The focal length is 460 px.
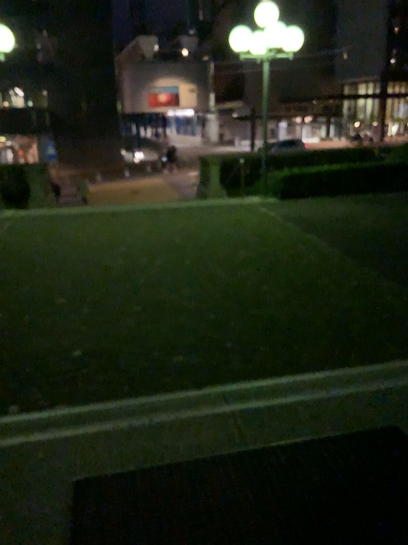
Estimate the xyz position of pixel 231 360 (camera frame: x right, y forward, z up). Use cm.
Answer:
(23, 379, -77)

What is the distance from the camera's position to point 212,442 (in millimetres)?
2195

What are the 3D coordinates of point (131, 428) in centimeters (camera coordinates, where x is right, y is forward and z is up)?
(-36, 233, -82)

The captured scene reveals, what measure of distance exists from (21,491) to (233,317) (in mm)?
2911

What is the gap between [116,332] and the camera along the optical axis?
436 cm

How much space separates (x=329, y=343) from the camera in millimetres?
4012

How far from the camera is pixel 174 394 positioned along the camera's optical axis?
9.23 feet

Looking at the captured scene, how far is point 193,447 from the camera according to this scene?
7.11 ft

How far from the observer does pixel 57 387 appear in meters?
3.44

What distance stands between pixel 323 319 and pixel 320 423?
225 centimetres

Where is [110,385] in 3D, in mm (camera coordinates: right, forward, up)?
(-699, 3479, -895)

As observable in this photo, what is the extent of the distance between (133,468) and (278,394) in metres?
0.96

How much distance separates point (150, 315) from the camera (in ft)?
15.5

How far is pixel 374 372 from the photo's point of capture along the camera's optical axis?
2811mm

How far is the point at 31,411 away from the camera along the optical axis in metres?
3.11
